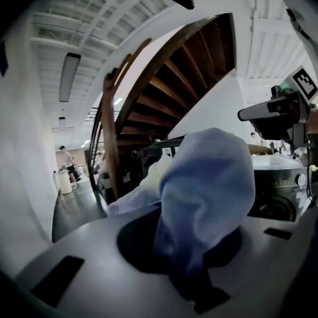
How far is the point at 253,152 from me, looking through this camera?
[A] 2.90 m [B] 5.05 m [C] 0.95 m [D] 1.66 m

[C] 0.95 m

Can you tell how far the point at 177,74 is from the camera?
[A] 0.21 m [B] 0.92 m [C] 1.90 m [D] 0.44 m

[B] 0.92 m

Work out how far the point at 105,174 is from the camera's viewpoint.
[A] 0.72 m [B] 1.54 m

[B] 1.54 m

If you measured from the camera, would the point at 109,177 or the point at 171,120 be closer?
[A] the point at 171,120 [B] the point at 109,177

[B] the point at 109,177

Not the pixel distance, the real one: how far is the point at 253,152 from the point at 109,177?
[A] 2.20 m [B] 3.14 m

[A] 2.20 m

Along the viewing direction, how far away is the point at 137,85?
[A] 0.93 m [B] 1.99 m [C] 0.20 m [D] 0.44 m

[A] 0.93 m

Is the point at 162,117 nearer than 0.8 m to the camera or not?
[A] Yes [B] No

[B] No

